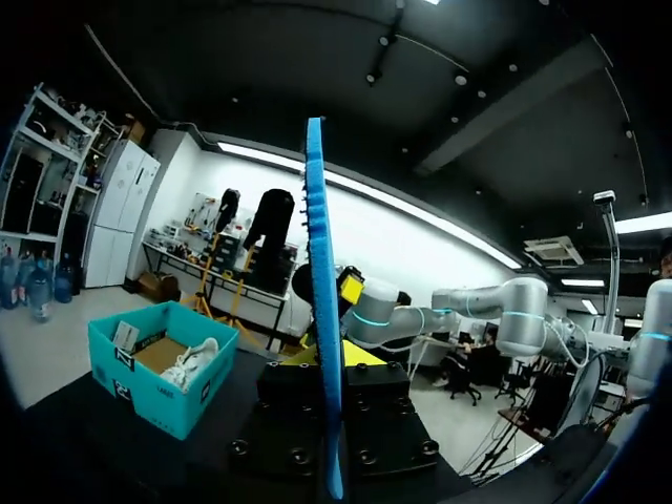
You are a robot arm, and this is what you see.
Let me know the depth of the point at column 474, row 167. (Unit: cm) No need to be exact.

I'd estimate 264 centimetres.

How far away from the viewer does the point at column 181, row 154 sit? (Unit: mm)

Roughly 2554 millimetres from the viewpoint.

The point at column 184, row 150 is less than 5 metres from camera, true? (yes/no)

yes

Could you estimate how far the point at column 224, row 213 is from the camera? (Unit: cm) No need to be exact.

The point at column 224, row 213 sits about 236 centimetres away.

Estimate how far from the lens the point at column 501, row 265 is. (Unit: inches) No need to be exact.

About 149 inches.

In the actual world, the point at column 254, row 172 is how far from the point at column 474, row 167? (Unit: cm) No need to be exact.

That's roughly 342 centimetres.

